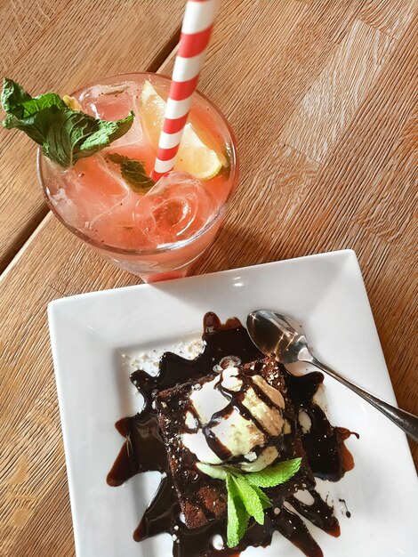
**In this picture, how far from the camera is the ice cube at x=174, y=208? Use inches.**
roughly 17.3 inches

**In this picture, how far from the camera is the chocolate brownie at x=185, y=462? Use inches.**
roughly 18.7 inches

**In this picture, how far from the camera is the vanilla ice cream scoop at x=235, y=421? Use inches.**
roughly 18.3 inches

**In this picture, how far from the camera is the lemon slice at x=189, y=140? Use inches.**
roughly 17.5 inches

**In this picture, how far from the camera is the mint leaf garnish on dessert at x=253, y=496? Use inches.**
roughly 18.1 inches

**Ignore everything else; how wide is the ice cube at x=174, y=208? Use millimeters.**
roughly 32 millimeters

